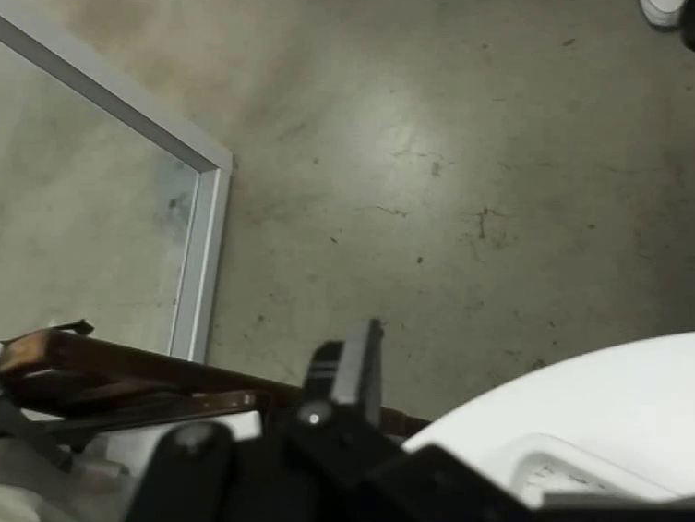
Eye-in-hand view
pixel (308, 474) camera range (meters) ... 0.11
pixel (216, 399) depth (meters) ... 0.84
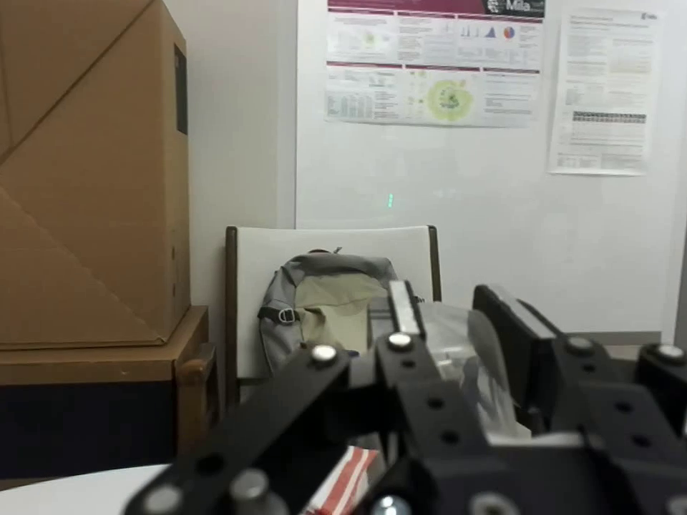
pixel (447, 149) camera range (meters) ... 1.91
pixel (251, 118) depth (meters) ... 1.13
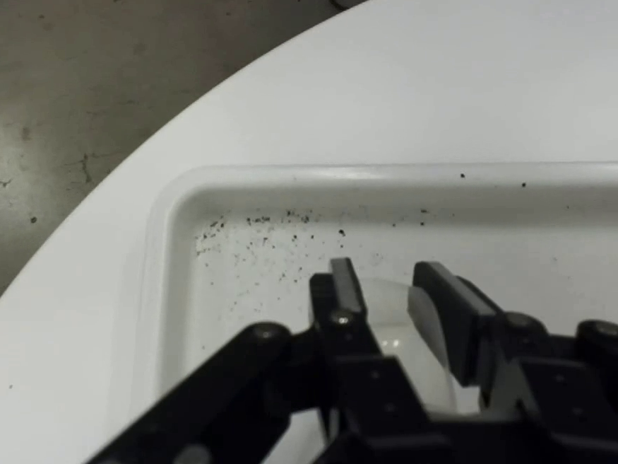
pixel (402, 19) camera range (meters) ... 0.30
pixel (513, 447) depth (meters) ... 0.09
